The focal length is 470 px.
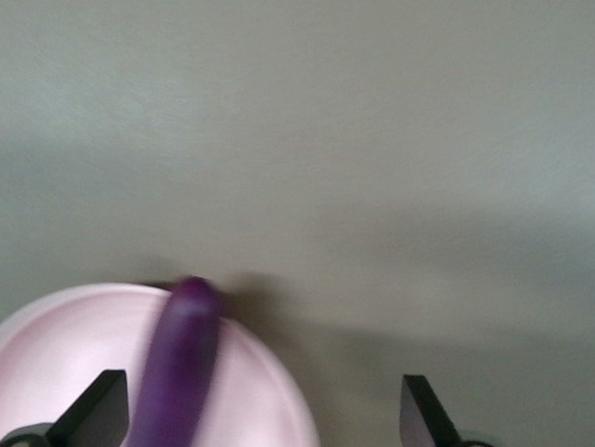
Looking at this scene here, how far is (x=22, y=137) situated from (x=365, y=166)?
0.636 ft

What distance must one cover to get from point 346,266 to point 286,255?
0.109ft

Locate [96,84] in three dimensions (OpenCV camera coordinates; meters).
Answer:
(-0.111, -0.077, 0.255)

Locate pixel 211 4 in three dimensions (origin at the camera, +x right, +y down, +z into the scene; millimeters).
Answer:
(-46, -117, 246)

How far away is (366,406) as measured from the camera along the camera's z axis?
261mm

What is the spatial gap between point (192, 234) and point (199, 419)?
96 millimetres

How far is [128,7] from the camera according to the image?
0.25 meters

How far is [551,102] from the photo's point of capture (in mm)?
239

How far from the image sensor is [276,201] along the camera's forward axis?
0.834 feet

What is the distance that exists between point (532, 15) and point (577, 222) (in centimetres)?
11.0

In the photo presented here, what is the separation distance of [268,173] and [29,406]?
0.19 m

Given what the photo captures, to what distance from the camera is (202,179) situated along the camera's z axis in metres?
0.26

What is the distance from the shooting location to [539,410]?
25.5 centimetres

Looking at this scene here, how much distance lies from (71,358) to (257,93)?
18.2cm

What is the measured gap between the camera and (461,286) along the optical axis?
0.25 meters

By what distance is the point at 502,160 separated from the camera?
0.24 metres

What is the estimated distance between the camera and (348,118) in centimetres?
24.7

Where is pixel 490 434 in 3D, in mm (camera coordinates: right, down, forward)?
(107, 118, 258)
